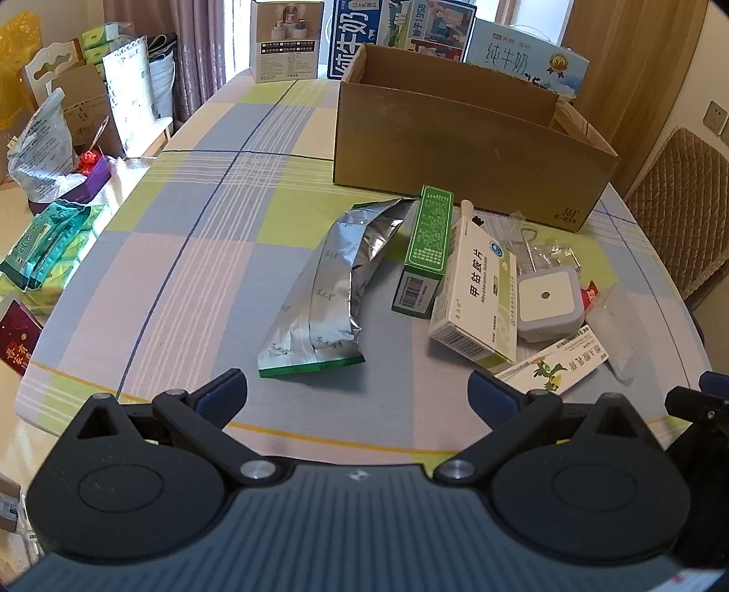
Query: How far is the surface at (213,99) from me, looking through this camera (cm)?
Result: Approximately 57.0 cm.
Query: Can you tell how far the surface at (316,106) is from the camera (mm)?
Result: About 570 mm from the camera.
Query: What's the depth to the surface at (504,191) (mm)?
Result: It's about 365 mm away.
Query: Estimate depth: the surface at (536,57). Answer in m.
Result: Its depth is about 0.533 m.
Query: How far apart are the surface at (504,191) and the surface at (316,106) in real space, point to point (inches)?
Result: My estimate is 15.7 in.
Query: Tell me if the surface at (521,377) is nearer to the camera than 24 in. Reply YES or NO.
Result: YES
